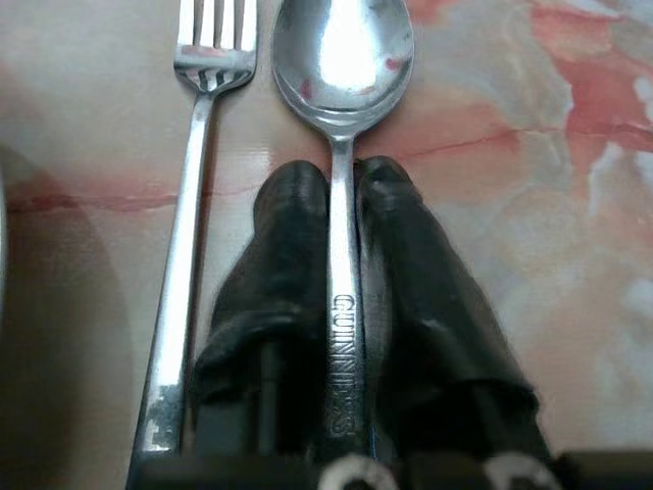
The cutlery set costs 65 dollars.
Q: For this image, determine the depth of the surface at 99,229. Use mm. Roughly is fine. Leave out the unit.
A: 93
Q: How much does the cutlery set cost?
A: The cutlery set costs 65 dollars.
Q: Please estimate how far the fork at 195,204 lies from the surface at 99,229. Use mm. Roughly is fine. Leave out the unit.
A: 22
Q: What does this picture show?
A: A robot gripper with two black fingers is around the handle of a metal spoon, with a fork lying beside it on a marbled surface.
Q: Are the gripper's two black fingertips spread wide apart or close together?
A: Close together
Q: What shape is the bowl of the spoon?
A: The bowl of the spoon is a rounded oval.
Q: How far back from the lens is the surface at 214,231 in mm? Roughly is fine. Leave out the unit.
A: 96
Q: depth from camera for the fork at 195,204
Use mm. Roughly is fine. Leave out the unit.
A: 94
